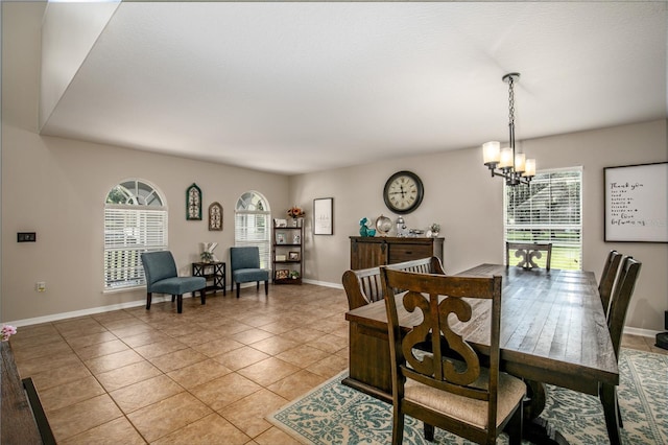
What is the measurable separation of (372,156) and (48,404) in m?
4.82

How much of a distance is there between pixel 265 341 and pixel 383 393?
162 cm

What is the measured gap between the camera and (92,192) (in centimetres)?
461

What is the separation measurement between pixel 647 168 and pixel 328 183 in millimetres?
4819

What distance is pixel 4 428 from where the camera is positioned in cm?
114

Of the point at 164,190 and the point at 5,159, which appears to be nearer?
the point at 5,159

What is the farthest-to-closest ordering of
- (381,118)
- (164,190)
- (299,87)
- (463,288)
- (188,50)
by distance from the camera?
1. (164,190)
2. (381,118)
3. (299,87)
4. (188,50)
5. (463,288)

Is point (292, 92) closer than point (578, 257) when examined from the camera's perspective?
Yes

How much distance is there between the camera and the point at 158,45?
215 centimetres

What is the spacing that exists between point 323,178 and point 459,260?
10.7 feet

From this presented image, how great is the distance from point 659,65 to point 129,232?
6.39 metres

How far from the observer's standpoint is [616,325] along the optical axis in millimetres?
1693

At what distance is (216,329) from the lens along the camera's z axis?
3867 mm

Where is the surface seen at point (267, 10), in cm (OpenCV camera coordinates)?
(-38, -120, 180)

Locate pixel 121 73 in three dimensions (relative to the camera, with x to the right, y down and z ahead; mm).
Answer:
(-1695, -1187, 2537)

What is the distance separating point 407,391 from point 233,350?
2.22 m

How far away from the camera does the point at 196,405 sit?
88.2 inches

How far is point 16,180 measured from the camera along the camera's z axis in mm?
3971

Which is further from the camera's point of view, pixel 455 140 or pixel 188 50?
pixel 455 140

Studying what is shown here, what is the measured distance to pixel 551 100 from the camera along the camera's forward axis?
306 centimetres

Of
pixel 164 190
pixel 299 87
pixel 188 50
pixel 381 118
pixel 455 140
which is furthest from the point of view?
pixel 164 190

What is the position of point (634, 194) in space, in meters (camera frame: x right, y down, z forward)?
(3.48, -0.32, 3.68)

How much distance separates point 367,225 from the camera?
596 cm
